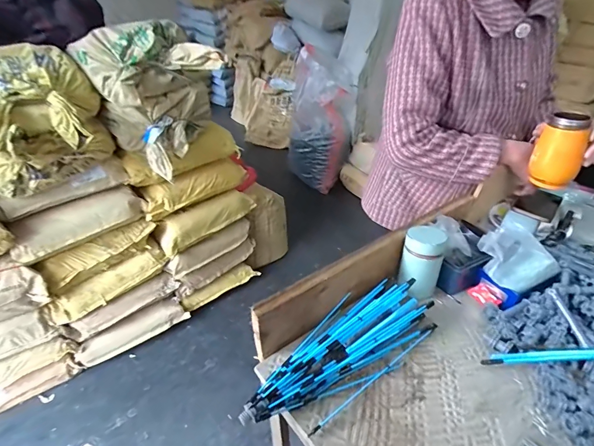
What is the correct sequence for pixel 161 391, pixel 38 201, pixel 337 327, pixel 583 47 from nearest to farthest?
pixel 337 327 < pixel 38 201 < pixel 161 391 < pixel 583 47

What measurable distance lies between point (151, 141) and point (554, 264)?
1.09 meters

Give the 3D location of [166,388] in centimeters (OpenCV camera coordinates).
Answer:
(-47.7, 60.7, 126.8)

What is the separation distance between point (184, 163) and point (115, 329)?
0.68 meters

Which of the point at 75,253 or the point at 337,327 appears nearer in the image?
the point at 337,327

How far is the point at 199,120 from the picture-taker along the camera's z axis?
1231 millimetres

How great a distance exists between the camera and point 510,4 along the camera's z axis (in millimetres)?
598

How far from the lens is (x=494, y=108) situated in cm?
66.2

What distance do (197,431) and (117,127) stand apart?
101.6 centimetres

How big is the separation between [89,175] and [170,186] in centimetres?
25.3

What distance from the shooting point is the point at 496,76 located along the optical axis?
64.8 cm

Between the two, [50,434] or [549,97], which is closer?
[549,97]

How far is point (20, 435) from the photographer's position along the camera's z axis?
1.10 m

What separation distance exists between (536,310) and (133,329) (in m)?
1.33

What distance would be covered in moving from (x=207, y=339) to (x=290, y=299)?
107.0 cm

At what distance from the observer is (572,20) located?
2.09m

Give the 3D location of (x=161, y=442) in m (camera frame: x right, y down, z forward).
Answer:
(-0.438, 0.708, 1.119)

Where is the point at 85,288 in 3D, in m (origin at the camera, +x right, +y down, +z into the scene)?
(-0.734, 0.229, 1.203)

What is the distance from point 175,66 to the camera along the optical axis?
45.21 inches

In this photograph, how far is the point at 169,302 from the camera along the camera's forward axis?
1.43 m

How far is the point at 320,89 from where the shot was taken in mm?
2162

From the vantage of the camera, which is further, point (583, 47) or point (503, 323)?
point (583, 47)

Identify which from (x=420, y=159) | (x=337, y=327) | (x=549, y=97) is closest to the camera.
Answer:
(x=337, y=327)
